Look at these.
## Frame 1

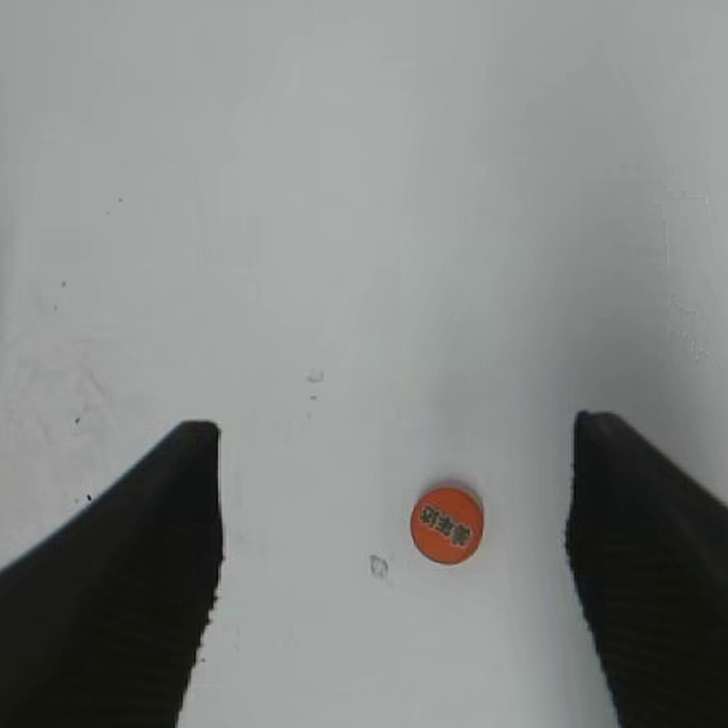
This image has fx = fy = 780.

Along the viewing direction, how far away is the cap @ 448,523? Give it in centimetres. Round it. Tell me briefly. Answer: It's 30 cm away.
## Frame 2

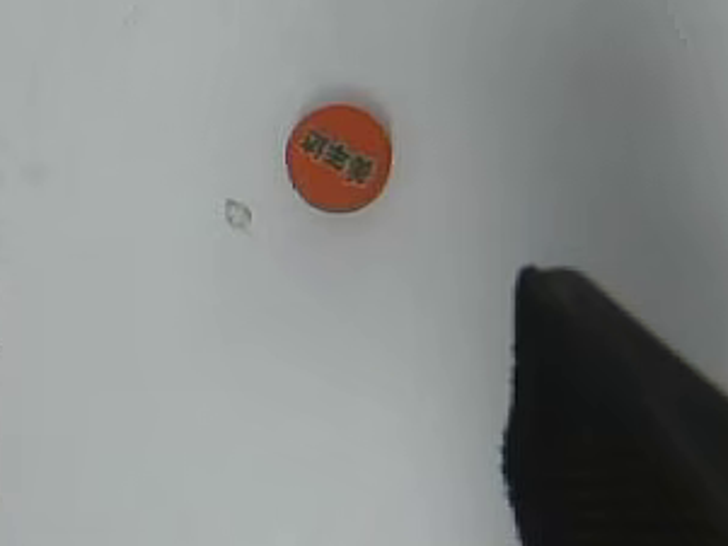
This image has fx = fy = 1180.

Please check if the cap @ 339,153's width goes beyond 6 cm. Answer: no
